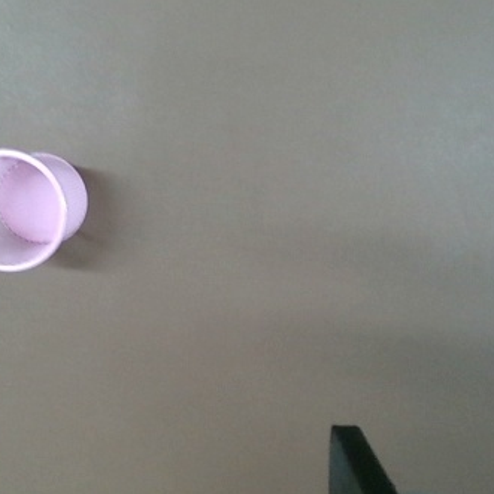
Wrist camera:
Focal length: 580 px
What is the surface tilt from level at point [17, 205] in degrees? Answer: 3
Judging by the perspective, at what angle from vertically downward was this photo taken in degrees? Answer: 11
